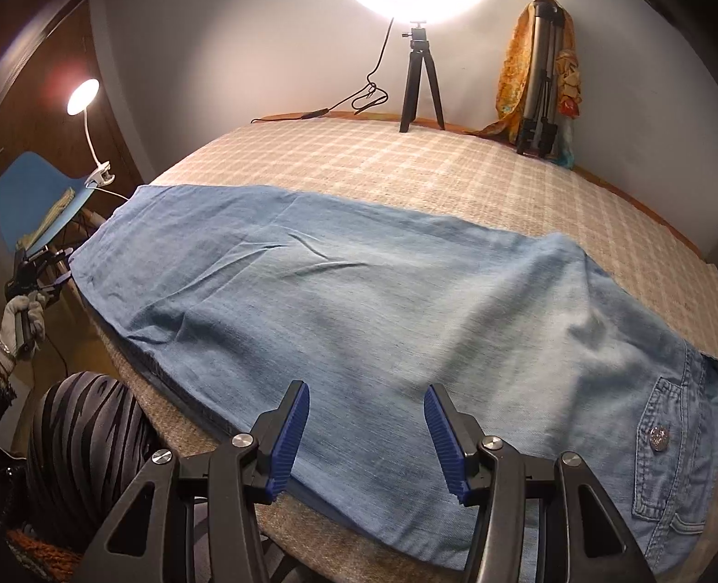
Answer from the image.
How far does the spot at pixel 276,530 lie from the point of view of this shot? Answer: Its depth is about 0.107 m.
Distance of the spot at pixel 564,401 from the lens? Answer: 0.131 m or so.
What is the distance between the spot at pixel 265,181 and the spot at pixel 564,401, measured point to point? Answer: Around 0.383 m.
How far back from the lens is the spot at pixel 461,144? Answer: It's about 0.382 m away.
